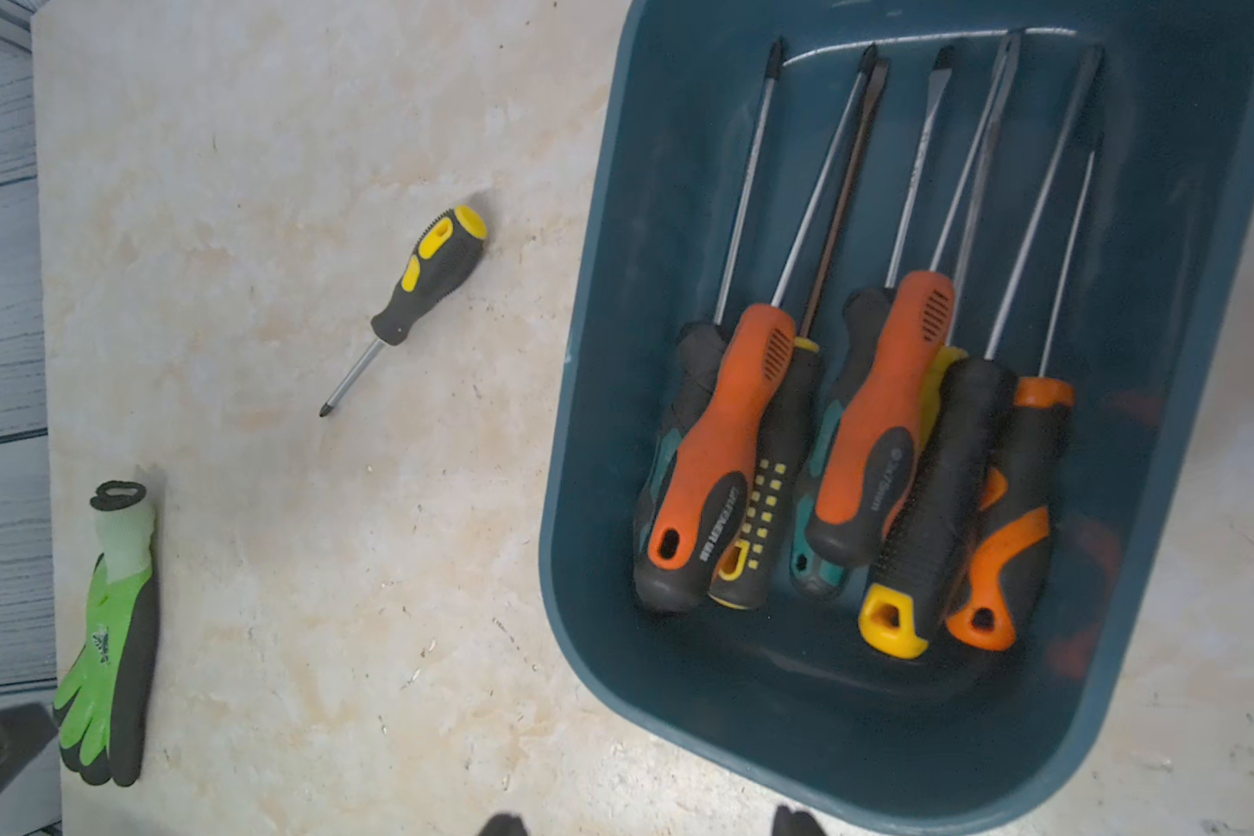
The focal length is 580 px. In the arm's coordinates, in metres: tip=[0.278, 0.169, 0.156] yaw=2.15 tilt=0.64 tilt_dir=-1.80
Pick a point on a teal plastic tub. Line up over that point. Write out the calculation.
Teal plastic tub: pixel (930, 745)
Where the gripper would land: (825, 629)
Offset right in the picture ~ 0.038 m
Offset up in the picture ~ -0.025 m
Picture right, in the arm's axes = (cos(yaw), sin(yaw)) = (cos(2.15), sin(2.15)) = (-0.547, 0.837)
Picture up, in the arm's axes = (-sin(yaw), cos(yaw)) = (-0.837, -0.547)
Move = offset right * picture right + offset up * picture up = 0.038 * (-0.547, 0.837) + (-0.025) * (-0.837, -0.547) = (0.000, 0.045) m
Goal = tip + move = (0.278, 0.169) + (0.000, 0.045) = (0.278, 0.214) m
Length of the move = sqrt(0.000**2 + 0.045**2) = 0.045 m
Lined up to begin with (within 0.02 m)? 0.045 >= 0.02, so no
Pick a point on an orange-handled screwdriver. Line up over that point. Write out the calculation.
Orange-handled screwdriver: pixel (711, 472)
Where the gripper would land: (825, 629)
Offset right in the picture ~ -0.027 m
Offset up in the picture ~ 0.055 m
Picture right, in the arm's axes = (cos(yaw), sin(yaw)) = (cos(2.15), sin(2.15)) = (-0.547, 0.837)
Picture up, in the arm's axes = (-sin(yaw), cos(yaw)) = (-0.837, -0.547)
Move = offset right * picture right + offset up * picture up = -0.027 * (-0.547, 0.837) + 0.055 * (-0.837, -0.547) = (-0.031, -0.053) m
Goal = tip + move = (0.278, 0.169) + (-0.031, -0.053) = (0.247, 0.116) m
Length of the move = sqrt((-0.031)**2 + (-0.053)**2) = 0.061 m
Lined up to begin with (within 0.02 m)? 0.061 >= 0.02, so no
